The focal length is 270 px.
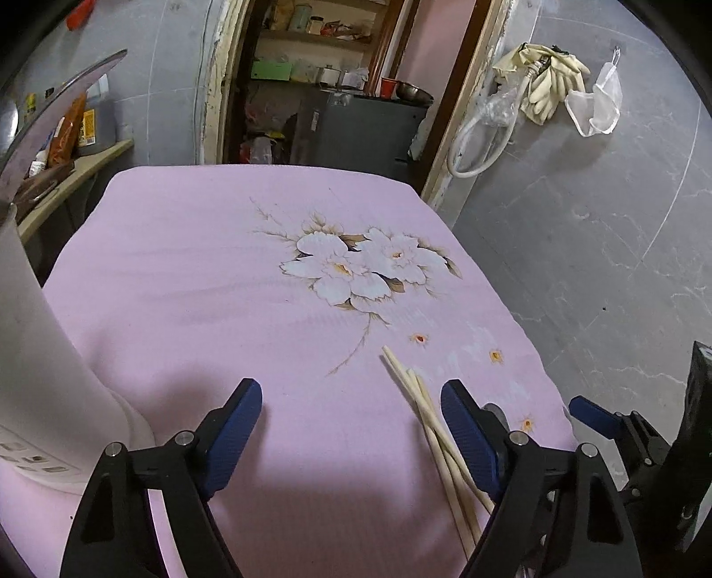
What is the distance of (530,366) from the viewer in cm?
20.7

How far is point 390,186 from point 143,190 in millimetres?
360

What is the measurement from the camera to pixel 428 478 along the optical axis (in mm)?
127

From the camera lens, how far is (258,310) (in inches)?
7.20

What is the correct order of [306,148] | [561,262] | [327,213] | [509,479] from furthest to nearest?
[306,148] > [561,262] > [327,213] > [509,479]

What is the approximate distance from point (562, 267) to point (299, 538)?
741mm

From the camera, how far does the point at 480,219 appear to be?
2.644 feet

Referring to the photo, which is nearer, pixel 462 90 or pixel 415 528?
pixel 415 528

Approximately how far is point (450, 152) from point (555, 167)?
1.093ft

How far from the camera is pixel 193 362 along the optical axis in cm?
14.3

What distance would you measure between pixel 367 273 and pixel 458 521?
0.205 metres

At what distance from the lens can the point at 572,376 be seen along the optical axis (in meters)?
0.503

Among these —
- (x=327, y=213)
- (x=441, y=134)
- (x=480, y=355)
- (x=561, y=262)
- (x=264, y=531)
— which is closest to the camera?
(x=264, y=531)

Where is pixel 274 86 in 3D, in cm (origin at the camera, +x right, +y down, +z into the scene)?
(-50.3, -146.1, 128.6)

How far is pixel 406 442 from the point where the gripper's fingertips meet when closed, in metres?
0.052

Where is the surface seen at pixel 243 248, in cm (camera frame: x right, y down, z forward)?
(-9.6, -5.4, 22.5)

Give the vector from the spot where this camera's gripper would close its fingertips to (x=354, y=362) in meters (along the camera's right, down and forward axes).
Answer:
(0.002, -0.002, 0.041)

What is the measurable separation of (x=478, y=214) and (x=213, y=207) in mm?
827

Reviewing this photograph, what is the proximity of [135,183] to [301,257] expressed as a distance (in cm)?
27.1

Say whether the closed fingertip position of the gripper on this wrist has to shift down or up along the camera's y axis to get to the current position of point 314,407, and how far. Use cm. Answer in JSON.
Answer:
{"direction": "down", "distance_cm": 1.9}

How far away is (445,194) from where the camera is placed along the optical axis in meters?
0.837

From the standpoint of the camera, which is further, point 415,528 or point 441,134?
point 441,134

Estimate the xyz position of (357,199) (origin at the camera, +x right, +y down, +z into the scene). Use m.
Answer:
(0.007, -0.146, 0.342)

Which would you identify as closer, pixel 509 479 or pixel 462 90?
pixel 509 479

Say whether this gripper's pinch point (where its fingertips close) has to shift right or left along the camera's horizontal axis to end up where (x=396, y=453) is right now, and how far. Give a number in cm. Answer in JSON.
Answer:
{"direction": "right", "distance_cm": 2.5}

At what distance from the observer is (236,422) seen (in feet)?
0.266

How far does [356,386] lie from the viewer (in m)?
0.160
